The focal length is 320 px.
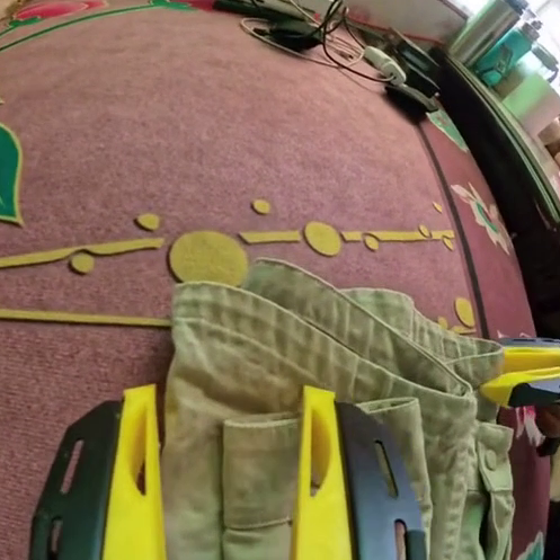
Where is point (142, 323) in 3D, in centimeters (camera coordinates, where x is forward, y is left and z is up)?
(17.3, 7.9, -2.2)

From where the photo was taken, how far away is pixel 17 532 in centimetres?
8.8

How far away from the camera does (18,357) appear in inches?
5.39

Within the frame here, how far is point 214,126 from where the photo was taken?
28.5 cm

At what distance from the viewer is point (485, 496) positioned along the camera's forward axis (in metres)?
0.182

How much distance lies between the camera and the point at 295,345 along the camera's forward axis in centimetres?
16.9

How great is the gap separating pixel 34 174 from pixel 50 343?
0.471ft

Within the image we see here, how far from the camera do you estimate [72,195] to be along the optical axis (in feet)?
0.660

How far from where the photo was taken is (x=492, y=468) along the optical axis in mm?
193

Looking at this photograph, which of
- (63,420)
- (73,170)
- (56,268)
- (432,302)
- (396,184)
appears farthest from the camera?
(396,184)

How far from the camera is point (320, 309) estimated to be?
188 millimetres

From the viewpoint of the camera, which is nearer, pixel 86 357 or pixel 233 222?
pixel 86 357

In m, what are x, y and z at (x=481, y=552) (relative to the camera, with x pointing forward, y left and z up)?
(0.152, -0.165, -0.179)

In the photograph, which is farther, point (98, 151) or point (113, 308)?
point (98, 151)

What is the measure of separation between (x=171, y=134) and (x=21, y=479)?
0.278m

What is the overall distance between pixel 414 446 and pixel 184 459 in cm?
12.7

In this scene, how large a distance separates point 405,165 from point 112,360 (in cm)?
39.0

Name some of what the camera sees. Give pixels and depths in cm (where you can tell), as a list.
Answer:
- flask [490,29]
- light yellow shirt [269,372]: 16.2 cm
- maroon flowered bedspread [23,405]: 12.5 cm
